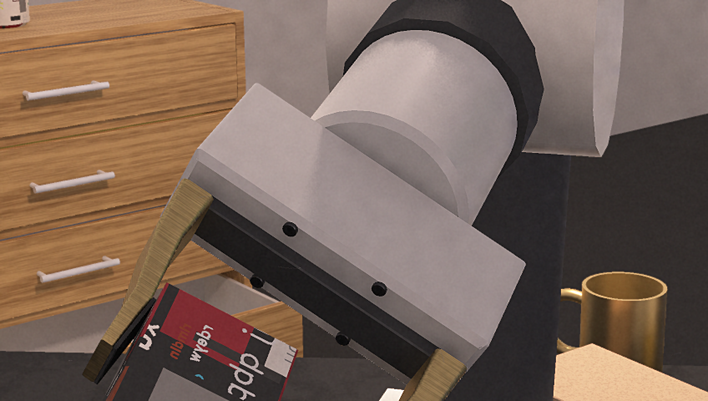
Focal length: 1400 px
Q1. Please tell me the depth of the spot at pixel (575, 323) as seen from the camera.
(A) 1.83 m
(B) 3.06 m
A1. (B) 3.06 m

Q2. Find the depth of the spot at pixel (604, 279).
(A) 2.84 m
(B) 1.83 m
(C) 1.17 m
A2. (C) 1.17 m

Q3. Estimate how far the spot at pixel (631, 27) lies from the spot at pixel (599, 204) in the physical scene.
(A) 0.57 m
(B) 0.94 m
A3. (B) 0.94 m

